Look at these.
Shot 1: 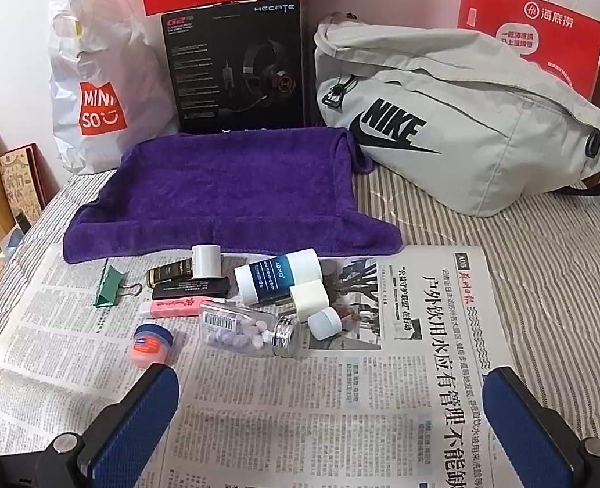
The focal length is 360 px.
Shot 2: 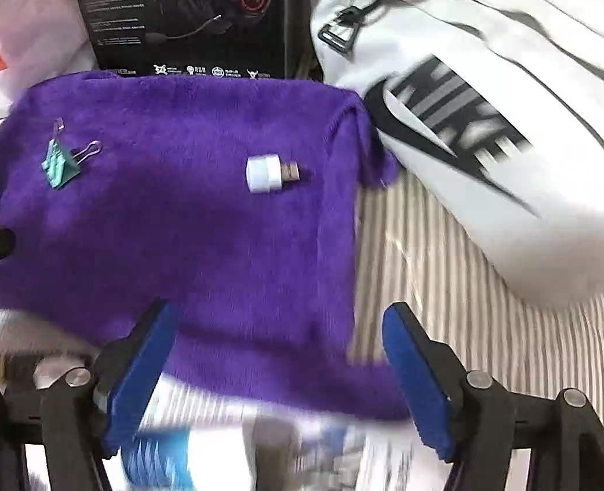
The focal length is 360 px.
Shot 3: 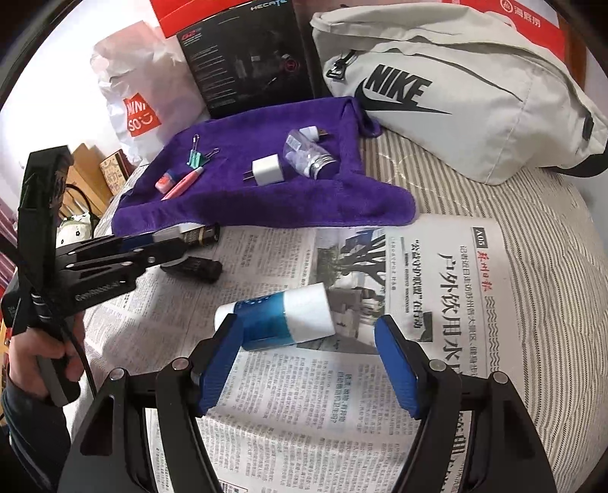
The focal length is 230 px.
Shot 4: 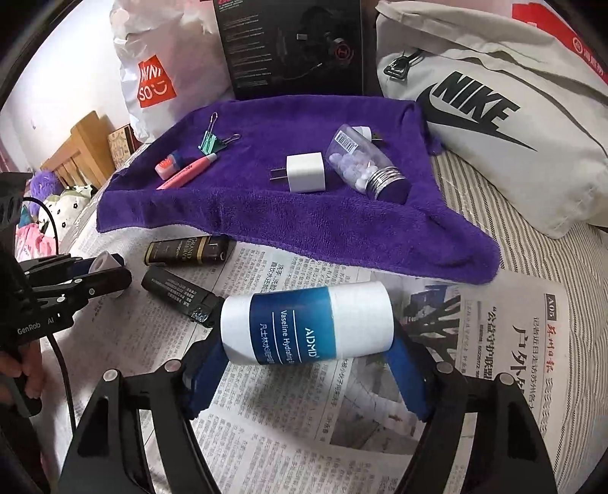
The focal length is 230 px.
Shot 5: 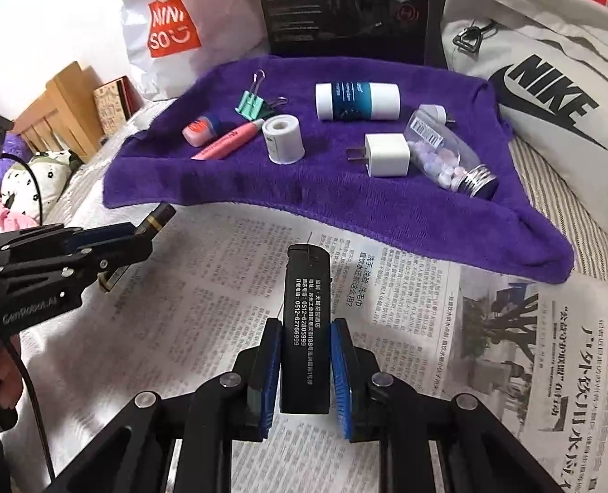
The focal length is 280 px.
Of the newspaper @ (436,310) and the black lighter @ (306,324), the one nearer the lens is the black lighter.
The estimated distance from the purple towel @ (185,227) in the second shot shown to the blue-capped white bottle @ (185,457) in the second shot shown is fifteen centimetres.
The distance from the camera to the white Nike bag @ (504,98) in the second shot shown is sixteen centimetres.
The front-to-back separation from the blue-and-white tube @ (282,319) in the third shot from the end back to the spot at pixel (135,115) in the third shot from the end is fourteen centimetres.
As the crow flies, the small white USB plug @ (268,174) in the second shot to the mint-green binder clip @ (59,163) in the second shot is seventeen centimetres.
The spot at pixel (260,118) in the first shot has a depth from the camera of fifty-four centimetres.
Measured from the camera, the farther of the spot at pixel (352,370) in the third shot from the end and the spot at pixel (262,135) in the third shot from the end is the spot at pixel (262,135) in the third shot from the end.
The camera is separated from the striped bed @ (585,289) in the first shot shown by thirty centimetres.
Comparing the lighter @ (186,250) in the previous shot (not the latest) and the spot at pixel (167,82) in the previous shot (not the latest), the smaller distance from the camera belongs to the lighter @ (186,250) in the previous shot (not the latest).
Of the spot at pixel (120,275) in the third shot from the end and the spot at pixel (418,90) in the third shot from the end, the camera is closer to the spot at pixel (120,275) in the third shot from the end.
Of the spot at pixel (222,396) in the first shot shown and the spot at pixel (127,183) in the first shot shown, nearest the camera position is the spot at pixel (222,396) in the first shot shown.
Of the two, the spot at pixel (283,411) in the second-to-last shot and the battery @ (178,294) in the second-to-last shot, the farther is the battery @ (178,294) in the second-to-last shot.
